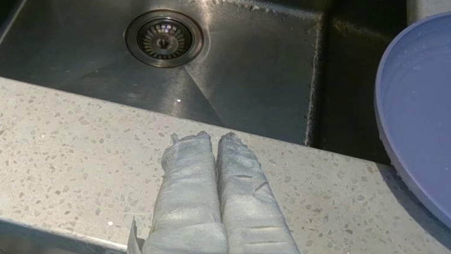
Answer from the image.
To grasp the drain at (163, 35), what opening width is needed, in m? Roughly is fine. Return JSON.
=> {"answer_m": 0.12}
